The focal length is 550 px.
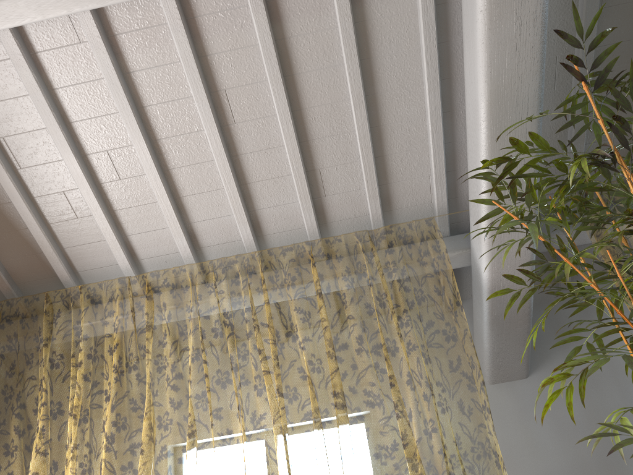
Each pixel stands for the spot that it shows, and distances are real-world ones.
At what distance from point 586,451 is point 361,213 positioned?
83.9 inches

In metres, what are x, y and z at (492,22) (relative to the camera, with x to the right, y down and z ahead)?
(0.77, -0.94, 2.39)

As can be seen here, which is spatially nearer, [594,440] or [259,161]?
[259,161]

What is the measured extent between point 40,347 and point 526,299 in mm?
12086

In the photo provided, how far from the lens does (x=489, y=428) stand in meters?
8.23

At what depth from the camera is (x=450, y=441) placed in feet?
30.1

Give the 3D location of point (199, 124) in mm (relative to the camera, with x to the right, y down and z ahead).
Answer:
(-679, -661, 3192)

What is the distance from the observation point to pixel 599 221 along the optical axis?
209 cm

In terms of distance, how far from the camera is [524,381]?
3813 millimetres

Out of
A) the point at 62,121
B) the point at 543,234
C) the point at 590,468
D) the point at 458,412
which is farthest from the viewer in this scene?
the point at 458,412

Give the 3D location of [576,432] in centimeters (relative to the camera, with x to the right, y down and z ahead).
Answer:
(172, 129, 362)

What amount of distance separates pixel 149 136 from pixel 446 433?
7887mm

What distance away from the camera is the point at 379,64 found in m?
3.05

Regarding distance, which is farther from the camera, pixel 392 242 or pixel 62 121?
pixel 392 242

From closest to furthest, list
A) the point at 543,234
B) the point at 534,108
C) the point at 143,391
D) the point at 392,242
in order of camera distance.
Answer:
1. the point at 543,234
2. the point at 534,108
3. the point at 392,242
4. the point at 143,391

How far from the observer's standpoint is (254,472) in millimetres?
10834

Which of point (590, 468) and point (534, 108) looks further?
point (590, 468)

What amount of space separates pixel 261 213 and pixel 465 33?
5.39 ft

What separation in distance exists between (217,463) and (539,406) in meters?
8.79

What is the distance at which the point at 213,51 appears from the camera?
9.69 ft

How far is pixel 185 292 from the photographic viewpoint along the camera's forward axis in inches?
479

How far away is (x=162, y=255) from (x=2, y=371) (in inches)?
414

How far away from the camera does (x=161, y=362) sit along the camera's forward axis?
1219 centimetres
